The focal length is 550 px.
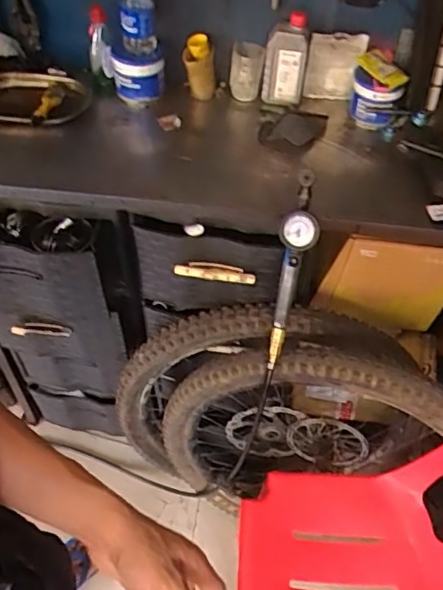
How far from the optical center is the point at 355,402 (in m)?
1.291

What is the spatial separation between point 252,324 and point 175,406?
0.247 m

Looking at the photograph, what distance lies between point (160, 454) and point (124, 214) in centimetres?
63.0

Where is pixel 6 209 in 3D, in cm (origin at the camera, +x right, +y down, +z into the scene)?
(-36.8, -14.8, 98.0)

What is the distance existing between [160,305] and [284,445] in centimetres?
42.5

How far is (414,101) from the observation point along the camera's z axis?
42.93 inches

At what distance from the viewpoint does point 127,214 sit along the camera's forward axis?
94.9 cm

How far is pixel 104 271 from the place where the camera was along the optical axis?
1.057 metres

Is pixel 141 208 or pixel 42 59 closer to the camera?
pixel 141 208

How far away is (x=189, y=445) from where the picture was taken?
1.195m

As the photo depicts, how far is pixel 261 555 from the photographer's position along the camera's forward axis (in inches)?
38.59

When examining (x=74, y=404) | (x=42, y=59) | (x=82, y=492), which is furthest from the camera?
(x=74, y=404)

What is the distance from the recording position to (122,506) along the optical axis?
509 mm

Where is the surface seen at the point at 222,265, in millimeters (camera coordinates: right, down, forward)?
(2, -51, 959)

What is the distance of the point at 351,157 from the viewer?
1.041m

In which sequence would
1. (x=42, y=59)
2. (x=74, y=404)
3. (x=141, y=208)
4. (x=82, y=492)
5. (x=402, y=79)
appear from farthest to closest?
(x=74, y=404)
(x=42, y=59)
(x=402, y=79)
(x=141, y=208)
(x=82, y=492)

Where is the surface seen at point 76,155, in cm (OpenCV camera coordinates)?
(-28.1, -27.3, 110.1)

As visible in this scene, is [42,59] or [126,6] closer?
[126,6]

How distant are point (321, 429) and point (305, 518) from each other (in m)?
0.190

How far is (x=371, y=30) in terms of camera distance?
102.5 cm

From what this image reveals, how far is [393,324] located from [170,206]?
22.33 inches

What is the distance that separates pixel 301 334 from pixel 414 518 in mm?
395
